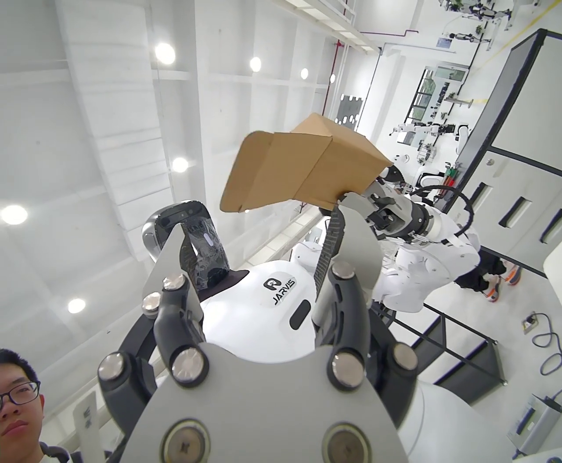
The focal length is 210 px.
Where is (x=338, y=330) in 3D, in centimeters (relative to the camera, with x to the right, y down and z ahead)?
(2.3, 3.5, 7.0)

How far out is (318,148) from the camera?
0.648ft

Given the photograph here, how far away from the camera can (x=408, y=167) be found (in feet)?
7.404

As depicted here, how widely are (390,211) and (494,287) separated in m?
2.503

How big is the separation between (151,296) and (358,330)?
0.079 m

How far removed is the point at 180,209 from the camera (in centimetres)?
51.7

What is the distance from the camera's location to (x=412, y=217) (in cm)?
28.9

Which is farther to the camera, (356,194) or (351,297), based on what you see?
(356,194)

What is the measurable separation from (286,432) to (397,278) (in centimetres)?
48.9

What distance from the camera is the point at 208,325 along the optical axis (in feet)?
1.322

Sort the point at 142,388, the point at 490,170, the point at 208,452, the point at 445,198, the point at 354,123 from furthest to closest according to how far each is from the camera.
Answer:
the point at 354,123 > the point at 445,198 > the point at 490,170 > the point at 142,388 > the point at 208,452

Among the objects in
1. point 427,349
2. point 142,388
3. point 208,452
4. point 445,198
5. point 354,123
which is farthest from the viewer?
point 354,123

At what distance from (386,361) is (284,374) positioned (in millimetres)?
37

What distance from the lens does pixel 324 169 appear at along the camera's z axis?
217 mm

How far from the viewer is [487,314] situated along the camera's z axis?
5.766 feet

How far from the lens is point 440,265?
0.330m

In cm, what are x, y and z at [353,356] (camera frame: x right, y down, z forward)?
(2.4, 3.8, 6.0)

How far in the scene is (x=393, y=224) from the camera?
10.92 inches

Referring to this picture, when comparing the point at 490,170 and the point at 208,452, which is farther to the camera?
the point at 490,170

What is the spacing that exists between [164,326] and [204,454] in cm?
4.0

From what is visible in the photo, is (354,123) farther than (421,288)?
Yes

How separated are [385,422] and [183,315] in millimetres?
68

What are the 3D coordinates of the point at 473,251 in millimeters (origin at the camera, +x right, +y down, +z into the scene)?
(309, 39, 302)
